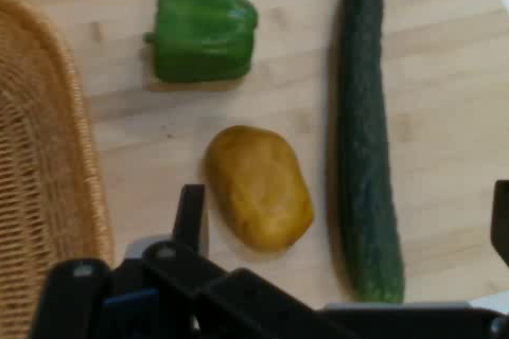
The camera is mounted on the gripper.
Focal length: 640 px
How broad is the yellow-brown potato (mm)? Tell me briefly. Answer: Width-wise, the yellow-brown potato comes in at 63 millimetres.
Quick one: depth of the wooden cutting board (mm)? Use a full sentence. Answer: The camera depth at the wooden cutting board is 510 millimetres.
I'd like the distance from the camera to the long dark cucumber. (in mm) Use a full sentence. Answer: The camera sees the long dark cucumber at a depth of 460 millimetres.
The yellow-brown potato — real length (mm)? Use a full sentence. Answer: Based on the photo, the length of the yellow-brown potato is estimated at 92 millimetres.
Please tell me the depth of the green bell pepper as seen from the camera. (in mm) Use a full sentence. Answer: The camera is separated from the green bell pepper by 464 millimetres.
